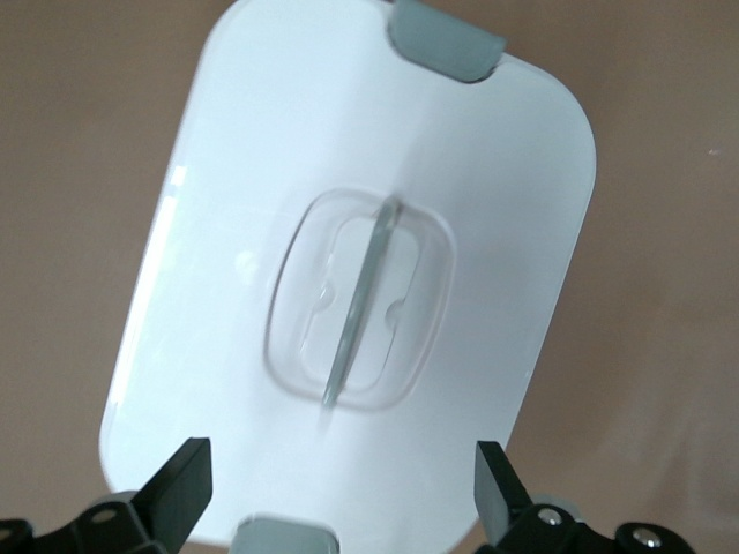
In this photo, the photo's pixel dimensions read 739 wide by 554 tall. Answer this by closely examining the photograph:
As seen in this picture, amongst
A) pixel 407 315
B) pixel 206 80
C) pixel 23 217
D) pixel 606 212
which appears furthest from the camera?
pixel 606 212

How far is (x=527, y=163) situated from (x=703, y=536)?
48.6 centimetres

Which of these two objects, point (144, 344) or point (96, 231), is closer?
point (144, 344)

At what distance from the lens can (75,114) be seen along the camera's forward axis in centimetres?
32.5

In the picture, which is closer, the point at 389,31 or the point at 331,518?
the point at 389,31

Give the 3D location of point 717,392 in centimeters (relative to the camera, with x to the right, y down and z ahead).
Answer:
(35.3, 11.4, 45.4)

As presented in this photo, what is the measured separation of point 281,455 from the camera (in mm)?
267

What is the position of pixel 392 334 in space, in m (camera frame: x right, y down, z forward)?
(0.011, 0.031, 0.270)

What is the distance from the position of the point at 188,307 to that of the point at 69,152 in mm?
183

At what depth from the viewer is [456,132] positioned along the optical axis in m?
0.26

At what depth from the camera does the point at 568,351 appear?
1.362ft

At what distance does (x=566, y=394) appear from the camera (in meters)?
0.42

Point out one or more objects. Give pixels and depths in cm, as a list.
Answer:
- lid (230, 230): 24.6 cm

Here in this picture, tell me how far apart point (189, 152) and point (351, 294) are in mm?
117

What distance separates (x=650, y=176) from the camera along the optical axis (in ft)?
1.32

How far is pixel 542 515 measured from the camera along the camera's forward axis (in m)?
0.10

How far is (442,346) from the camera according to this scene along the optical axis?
0.28 m

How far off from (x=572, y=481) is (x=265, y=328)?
35.5 centimetres
